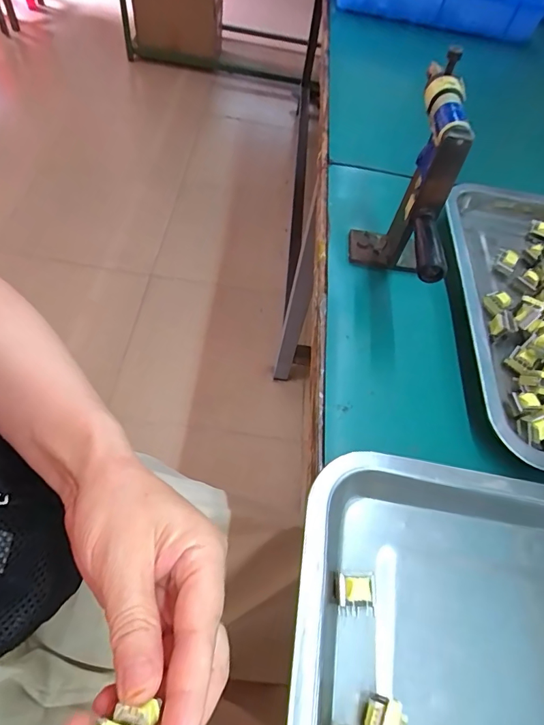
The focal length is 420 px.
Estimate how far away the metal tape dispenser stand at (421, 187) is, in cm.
32.1
